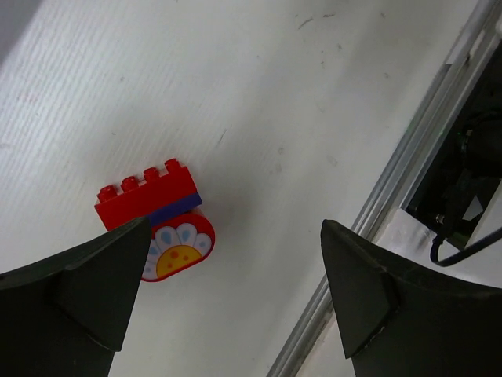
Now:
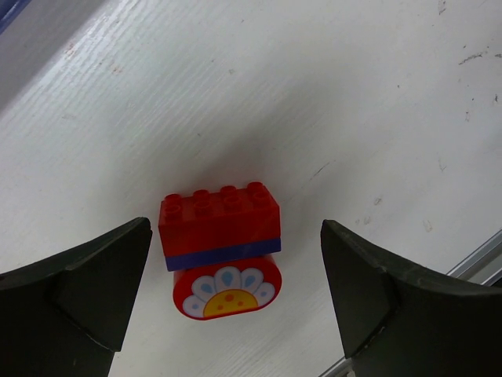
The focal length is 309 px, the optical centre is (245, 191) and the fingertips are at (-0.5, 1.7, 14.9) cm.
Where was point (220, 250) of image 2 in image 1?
[152, 214]
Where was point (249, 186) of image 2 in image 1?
[165, 162]
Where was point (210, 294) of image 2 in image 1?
[157, 256]
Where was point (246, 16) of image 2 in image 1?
[120, 37]
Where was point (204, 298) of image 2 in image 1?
[153, 260]
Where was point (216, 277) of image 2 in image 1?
[156, 239]
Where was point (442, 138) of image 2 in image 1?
[311, 86]
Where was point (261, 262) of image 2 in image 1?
[190, 217]
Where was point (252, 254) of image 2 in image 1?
[180, 211]
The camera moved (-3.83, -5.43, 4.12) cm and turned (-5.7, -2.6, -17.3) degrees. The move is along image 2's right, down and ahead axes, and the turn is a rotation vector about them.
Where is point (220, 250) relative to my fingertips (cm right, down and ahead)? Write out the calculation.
In image 1: (152, 214)
Lens distortion: small
With the camera's turn undone = (152, 214) rotated by (5.7, 2.6, 17.3) degrees = (169, 157)
Shift in y = 157 − 250 = -93 px
Pixels from centre = 157 − 191 = -34 px
Depth = (focal length × move down − pixels from centre × move ahead) ÷ shift = (309 × (-5.43) − (-34) × 4.12) ÷ (-93) = (-1677.87 − (-140.08)) ÷ (-93) = -1537.79 ÷ (-93) = 16.5 cm
Right of the camera = (x − centre x) × depth ÷ focal length = (220 − 245) × 16.5 ÷ 309 = -1.3 cm
Down from the camera = (y − centre y) × depth ÷ focal length = (250 − 191) × 16.5 ÷ 309 = 3.2 cm
From the fingertips = (right, down, depth) − fingertips = (-1.3, 3.2, 16.5) − (-0.5, 1.7, 14.9) = (-0.8, 1.5, 1.6) cm
Between the fingers? no
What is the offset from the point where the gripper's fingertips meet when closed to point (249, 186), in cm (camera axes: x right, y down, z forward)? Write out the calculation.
In image 1: (165, 162)
Lens distortion: small
With the camera's turn undone = (165, 162) rotated by (5.7, 2.6, 17.3) degrees = (195, 111)
Shift in y = 111 − 186 = -75 px
Pixels from centre = 111 − 191 = -80 px
Depth = (focal length × move down − pixels from centre × move ahead) ÷ shift = (309 × (-5.43) − (-80) × 4.12) ÷ (-75) = (-1677.87 − (-329.6)) ÷ (-75) = -1348.27 ÷ (-75) = 18.0 cm
Right of the camera = (x − centre x) × depth ÷ focal length = (249 − 245) × 18.0 ÷ 309 = 0.2 cm
Down from the camera = (y − centre y) × depth ÷ focal length = (186 − 191) × 18.0 ÷ 309 = -0.3 cm
From the fingertips = (right, down, depth) − fingertips = (0.2, -0.3, 18.0) − (-0.5, 1.7, 14.9) = (0.7, -2.0, 3.1) cm
Between the fingers? no
